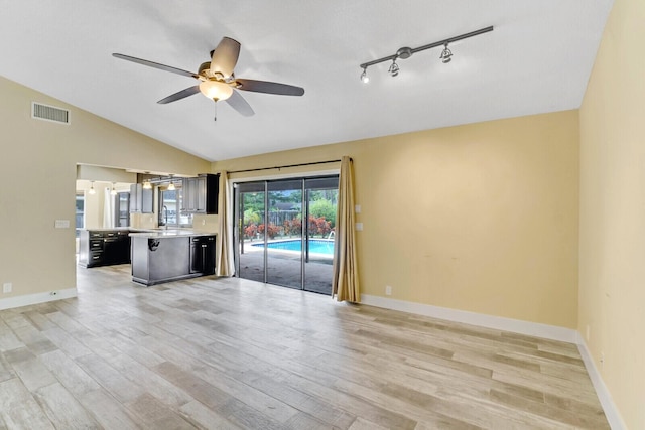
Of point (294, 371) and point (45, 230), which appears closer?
point (294, 371)

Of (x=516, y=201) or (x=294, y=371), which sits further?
(x=516, y=201)

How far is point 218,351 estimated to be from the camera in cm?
313

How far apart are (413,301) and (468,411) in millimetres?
2212

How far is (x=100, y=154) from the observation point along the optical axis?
545cm

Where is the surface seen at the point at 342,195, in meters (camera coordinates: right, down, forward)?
(0.32, -0.32, 5.01)

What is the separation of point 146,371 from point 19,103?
4671 millimetres

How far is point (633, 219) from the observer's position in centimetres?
182

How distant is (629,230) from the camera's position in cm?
188

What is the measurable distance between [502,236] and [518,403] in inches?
79.6

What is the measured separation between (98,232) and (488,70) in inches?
353

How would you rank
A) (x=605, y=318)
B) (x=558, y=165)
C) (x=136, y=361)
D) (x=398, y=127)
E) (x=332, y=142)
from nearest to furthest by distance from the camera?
(x=605, y=318) → (x=136, y=361) → (x=558, y=165) → (x=398, y=127) → (x=332, y=142)

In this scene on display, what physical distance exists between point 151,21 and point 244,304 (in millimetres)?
3788

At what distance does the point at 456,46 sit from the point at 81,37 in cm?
390

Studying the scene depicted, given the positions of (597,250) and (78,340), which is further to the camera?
(78,340)

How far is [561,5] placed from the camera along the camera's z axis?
2223 millimetres

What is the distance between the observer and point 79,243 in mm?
8242

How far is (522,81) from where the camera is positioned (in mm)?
3107

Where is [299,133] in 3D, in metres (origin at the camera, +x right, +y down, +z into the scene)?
(-0.38, -1.36, 5.07)

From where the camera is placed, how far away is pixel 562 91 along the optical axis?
125 inches

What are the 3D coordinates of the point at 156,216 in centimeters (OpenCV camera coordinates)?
(-485, 3, 889)

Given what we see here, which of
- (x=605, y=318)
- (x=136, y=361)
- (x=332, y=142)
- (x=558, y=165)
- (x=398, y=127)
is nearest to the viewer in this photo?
(x=605, y=318)

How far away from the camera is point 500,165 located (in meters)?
3.79
